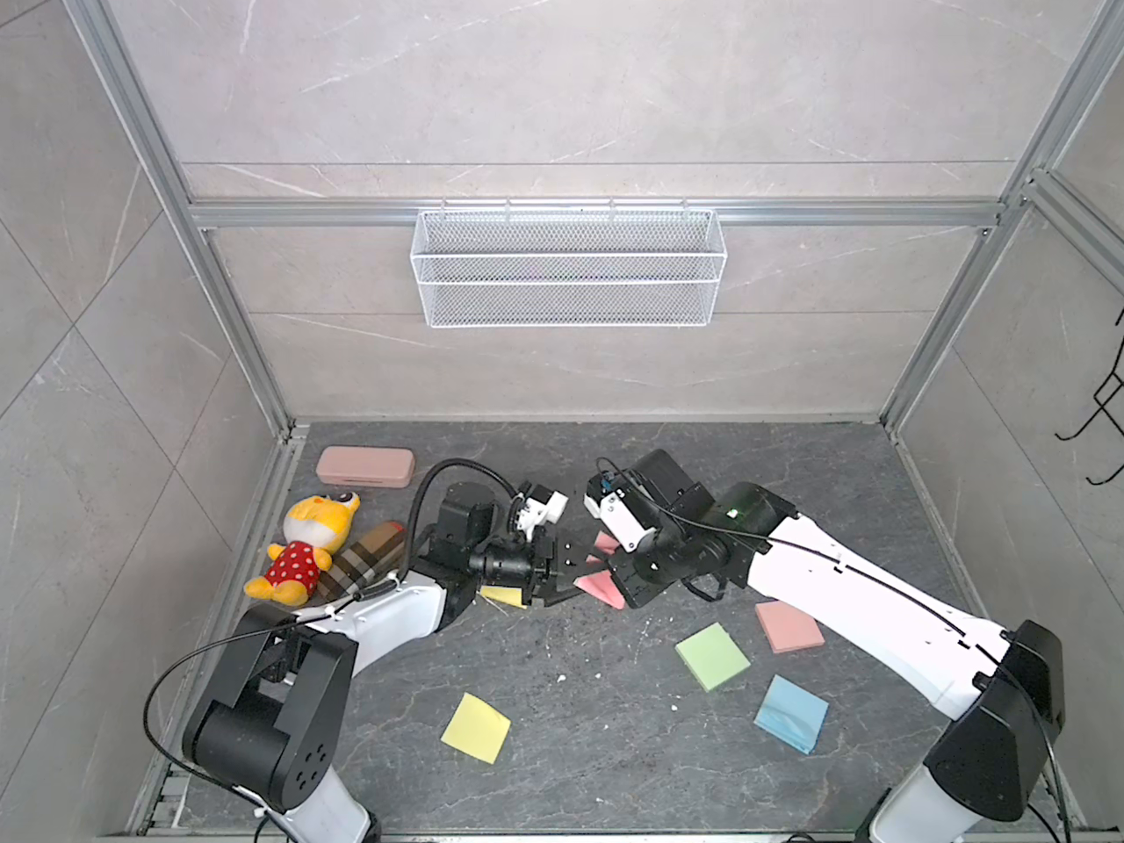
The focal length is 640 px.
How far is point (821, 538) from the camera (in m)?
0.529
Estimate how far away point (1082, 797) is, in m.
0.855
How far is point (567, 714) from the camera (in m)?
0.878
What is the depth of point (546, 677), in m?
0.910
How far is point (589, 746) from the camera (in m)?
0.850
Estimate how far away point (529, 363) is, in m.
1.171
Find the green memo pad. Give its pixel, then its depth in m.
(712, 656), 0.927 m
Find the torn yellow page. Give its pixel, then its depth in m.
(476, 728), 0.867 m
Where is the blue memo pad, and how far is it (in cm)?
(796, 716), 86.6 cm
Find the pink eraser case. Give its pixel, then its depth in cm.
(388, 467), 112.6 cm
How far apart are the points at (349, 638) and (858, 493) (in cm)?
93.6
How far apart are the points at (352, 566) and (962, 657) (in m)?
0.810
